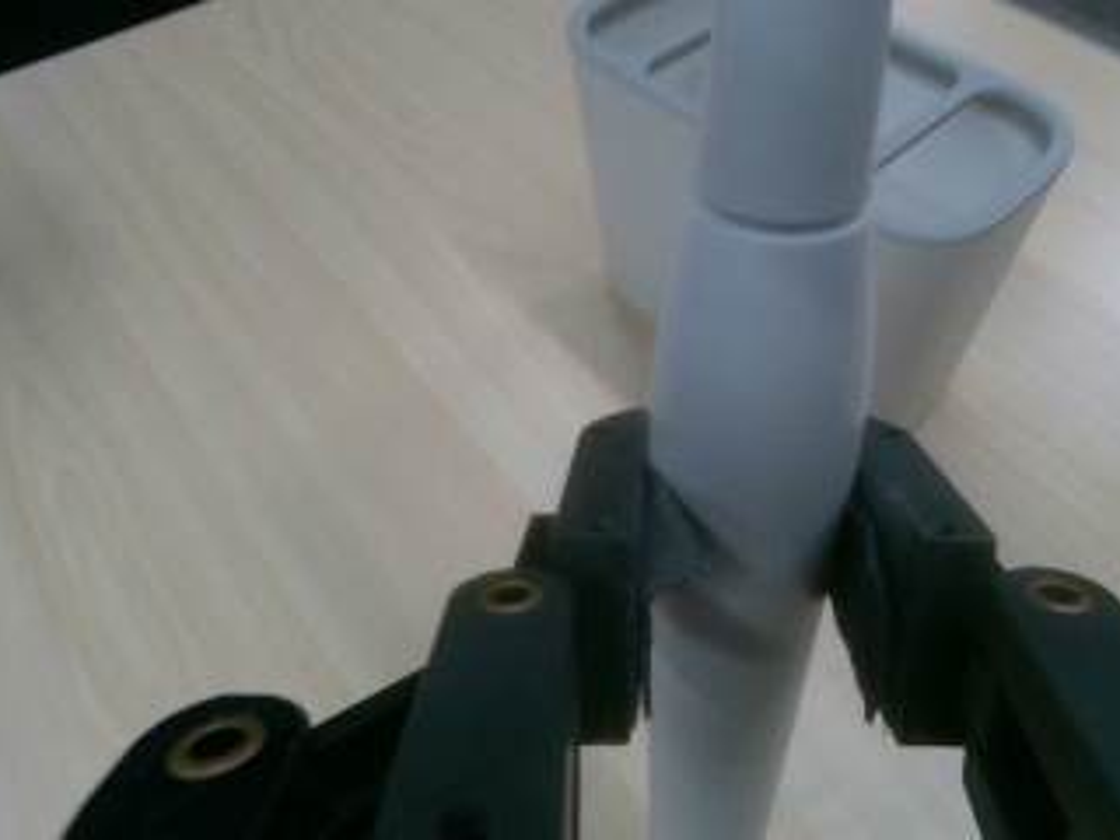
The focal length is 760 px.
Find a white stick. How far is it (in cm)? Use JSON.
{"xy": [768, 320], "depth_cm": 7.7}
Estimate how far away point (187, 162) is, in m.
0.379
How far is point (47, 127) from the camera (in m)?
0.396
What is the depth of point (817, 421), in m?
0.083
